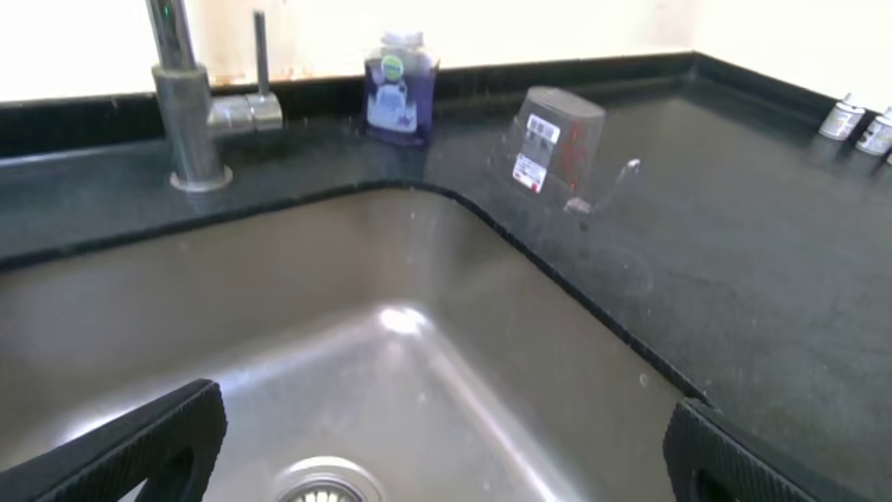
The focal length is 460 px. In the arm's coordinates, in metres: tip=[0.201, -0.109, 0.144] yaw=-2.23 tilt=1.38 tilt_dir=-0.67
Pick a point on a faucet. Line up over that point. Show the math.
Faucet: pixel (202, 117)
Spot straight below the gripper: below the picture
Error right in the picture ≈ -0.192 m
Error up in the picture ≈ 0.288 m
Picture right, in the arm's axes = (cos(yaw), sin(yaw)) = (cos(-2.23), sin(-2.23)) = (-0.612, -0.790)
Picture up, in the arm's axes = (-sin(yaw), cos(yaw)) = (0.790, -0.612)
Move = error right × picture right + error up × picture up = -0.192 × (-0.612, -0.790) + 0.288 × (0.790, -0.612) = (0.345, -0.025) m
New position = tip + move = (0.201, -0.109) + (0.345, -0.025) = (0.546, -0.134) m
Distance to move = √(0.345² + (-0.025)²) = 0.346 m
Lined up to begin with (within 0.02 m)? 0.346 ≥ 0.02, so no
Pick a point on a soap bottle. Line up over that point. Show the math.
Soap bottle: pixel (400, 63)
Spot straight below the gripper: below the picture
Error right in the picture ≈ -0.050 m
Error up in the picture ≈ 0.441 m
Picture right, in the arm's axes = (cos(yaw), sin(yaw)) = (cos(-2.23), sin(-2.23)) = (-0.612, -0.790)
Picture up, in the arm's axes = (-sin(yaw), cos(yaw)) = (0.790, -0.612)
Move = error right × picture right + error up × picture up = -0.050 × (-0.612, -0.790) + 0.441 × (0.790, -0.612) = (0.379, -0.230) m
New position = tip + move = (0.201, -0.109) + (0.379, -0.230) = (0.580, -0.339) m
Distance to move = √(0.379² + (-0.230)²) = 0.443 m
Lined up to begin with (within 0.02 m)? 0.443 ≥ 0.02, so no
